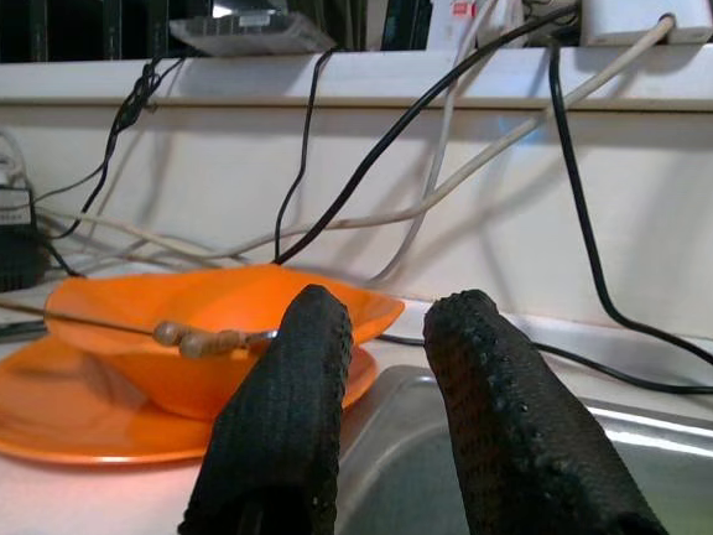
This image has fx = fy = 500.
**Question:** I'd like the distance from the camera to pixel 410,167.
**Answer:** Looks like 42.9 cm.

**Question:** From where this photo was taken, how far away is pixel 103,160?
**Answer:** Roughly 54.1 cm from the viewpoint.

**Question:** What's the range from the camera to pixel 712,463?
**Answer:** Depth: 28.4 cm.

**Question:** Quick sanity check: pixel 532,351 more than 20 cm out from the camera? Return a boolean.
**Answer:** False

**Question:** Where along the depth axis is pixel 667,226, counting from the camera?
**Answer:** It's about 36.4 cm away.

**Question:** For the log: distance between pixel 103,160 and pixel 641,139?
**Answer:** My estimate is 52.1 cm.

